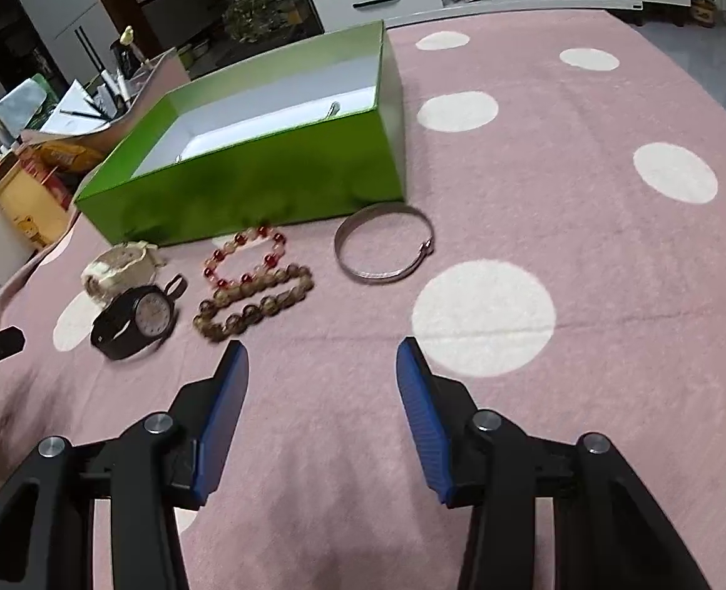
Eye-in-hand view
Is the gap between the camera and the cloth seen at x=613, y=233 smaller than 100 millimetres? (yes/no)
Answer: No
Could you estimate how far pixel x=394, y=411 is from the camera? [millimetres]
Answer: It's about 171 millimetres away.
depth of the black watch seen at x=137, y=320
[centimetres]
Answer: The black watch seen at x=137, y=320 sits about 21.3 centimetres away.
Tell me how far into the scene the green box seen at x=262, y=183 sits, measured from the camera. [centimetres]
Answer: Roughly 23.6 centimetres from the viewpoint.
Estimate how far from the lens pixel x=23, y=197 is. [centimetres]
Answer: Somewhere near 33.6 centimetres.
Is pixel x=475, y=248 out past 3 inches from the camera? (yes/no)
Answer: Yes
